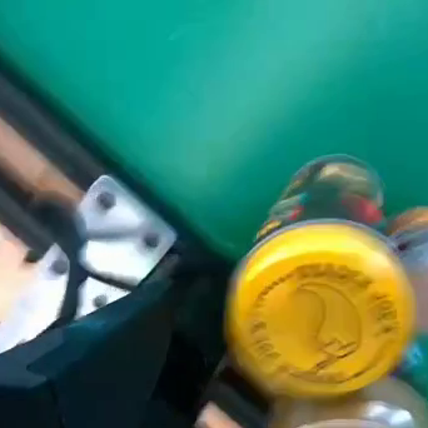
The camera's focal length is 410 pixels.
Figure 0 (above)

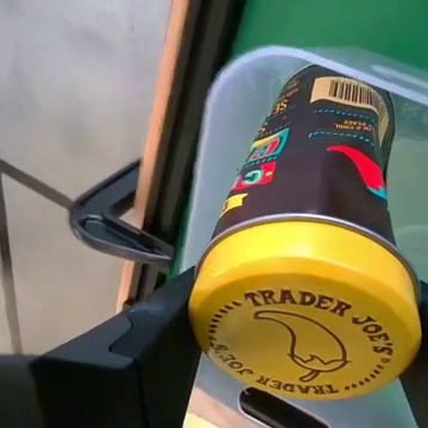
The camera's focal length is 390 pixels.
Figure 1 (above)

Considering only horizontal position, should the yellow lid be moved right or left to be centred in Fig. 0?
left
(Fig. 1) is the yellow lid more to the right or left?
right
